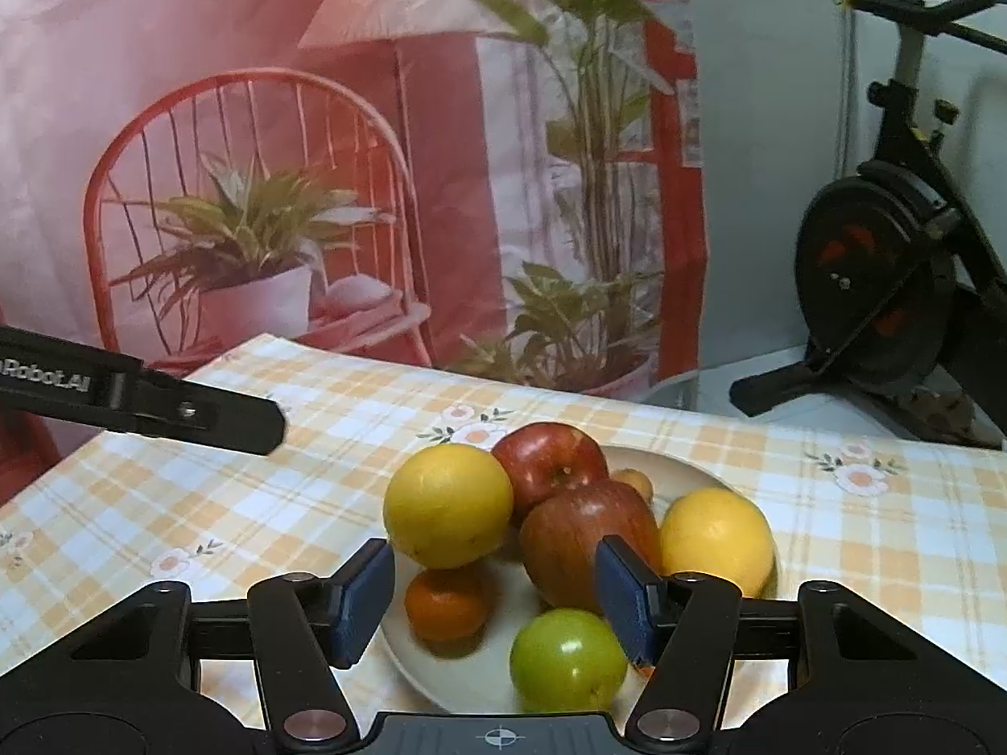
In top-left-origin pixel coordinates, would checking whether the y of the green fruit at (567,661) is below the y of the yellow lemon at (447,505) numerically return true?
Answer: no
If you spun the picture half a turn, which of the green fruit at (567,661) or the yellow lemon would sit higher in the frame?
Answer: the green fruit
